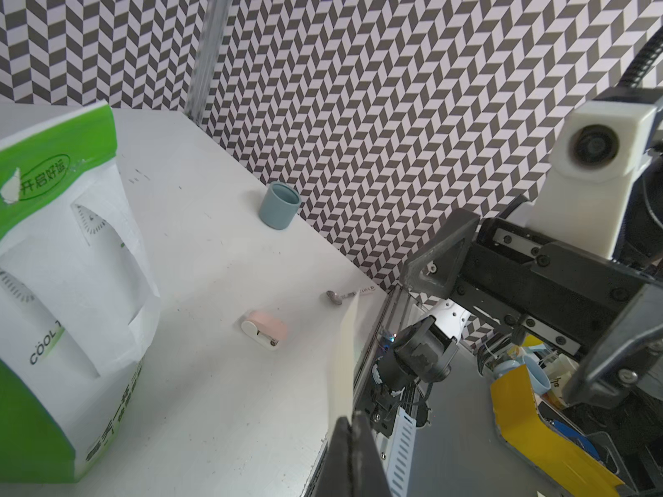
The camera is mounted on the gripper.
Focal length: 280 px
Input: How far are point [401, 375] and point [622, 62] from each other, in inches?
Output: 24.2 in.
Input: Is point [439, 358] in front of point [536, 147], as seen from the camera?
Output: Yep.
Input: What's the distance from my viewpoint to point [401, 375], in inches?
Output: 17.6 in.
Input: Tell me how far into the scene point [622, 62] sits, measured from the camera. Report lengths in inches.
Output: 18.7 in.
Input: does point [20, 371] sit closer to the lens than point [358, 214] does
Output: Yep.
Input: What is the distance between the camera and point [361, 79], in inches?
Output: 25.1 in.
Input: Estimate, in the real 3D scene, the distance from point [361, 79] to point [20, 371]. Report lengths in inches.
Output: 26.8 in.
